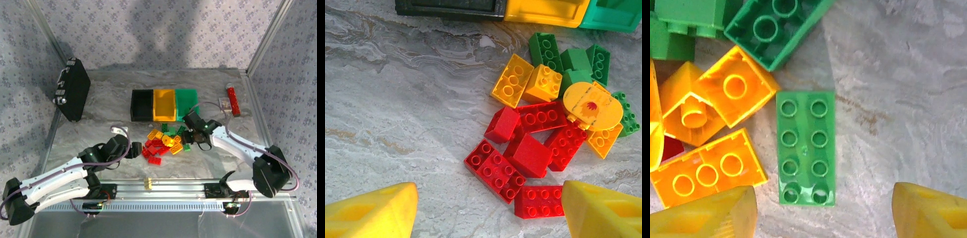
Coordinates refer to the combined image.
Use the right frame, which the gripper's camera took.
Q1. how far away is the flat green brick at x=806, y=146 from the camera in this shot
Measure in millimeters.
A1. 137 millimeters.

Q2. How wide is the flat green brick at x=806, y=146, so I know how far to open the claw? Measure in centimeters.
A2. 3.1 centimeters.

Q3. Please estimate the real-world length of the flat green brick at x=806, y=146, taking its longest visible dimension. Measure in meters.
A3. 0.062 meters.

